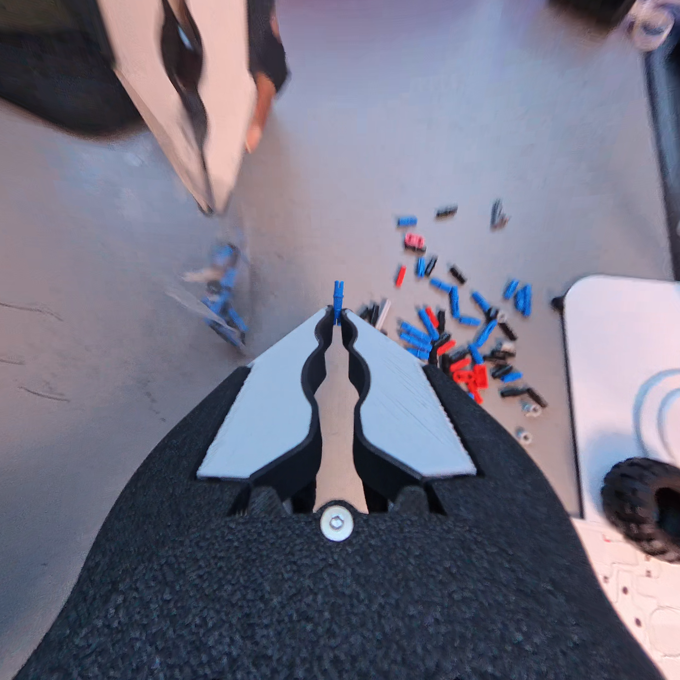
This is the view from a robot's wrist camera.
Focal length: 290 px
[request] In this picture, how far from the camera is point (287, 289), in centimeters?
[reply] 21.4
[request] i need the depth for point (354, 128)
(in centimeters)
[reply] 24.6
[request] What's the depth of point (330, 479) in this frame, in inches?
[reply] 7.4
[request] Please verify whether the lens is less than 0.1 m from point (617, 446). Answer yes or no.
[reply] no
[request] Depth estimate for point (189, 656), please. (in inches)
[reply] 1.5
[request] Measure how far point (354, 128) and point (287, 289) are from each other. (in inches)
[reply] 6.2
